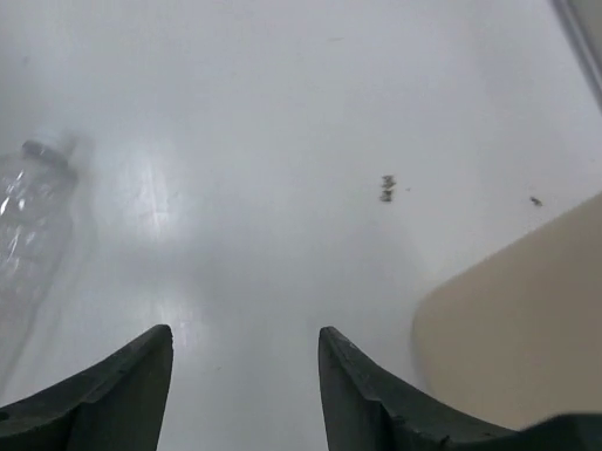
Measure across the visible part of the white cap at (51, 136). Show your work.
Physical span: about 3.3 cm
Endpoints: (38, 130), (74, 148)
Span in the image = sqrt((74 - 38)^2 + (148 - 130)^2) = 40 px
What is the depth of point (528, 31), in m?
0.546
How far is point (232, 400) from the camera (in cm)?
34.1
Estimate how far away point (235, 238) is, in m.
0.381
